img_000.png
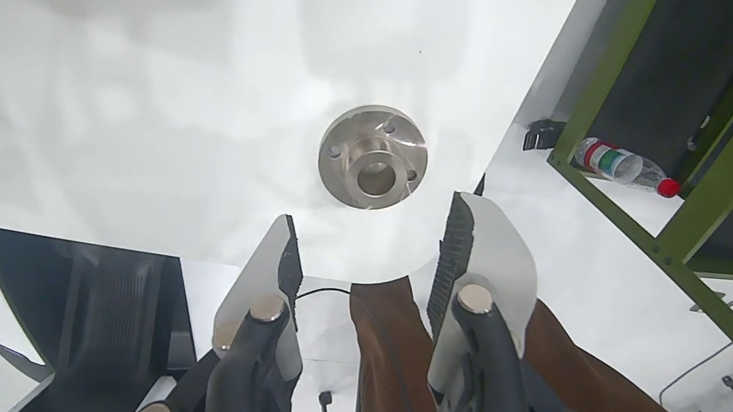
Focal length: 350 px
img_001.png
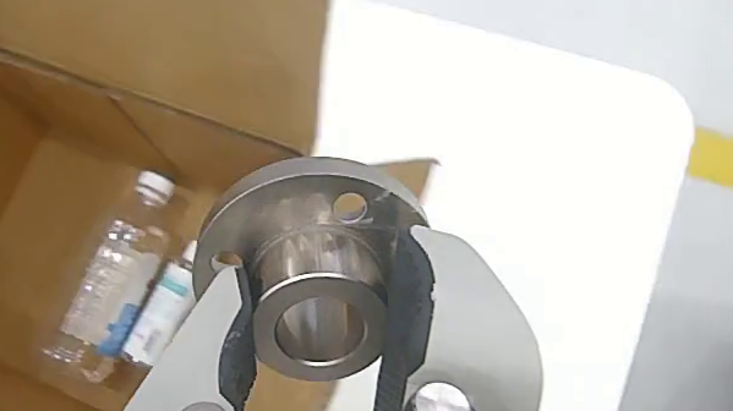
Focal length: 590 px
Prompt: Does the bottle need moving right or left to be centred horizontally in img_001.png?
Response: right

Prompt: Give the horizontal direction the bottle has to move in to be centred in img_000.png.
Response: left

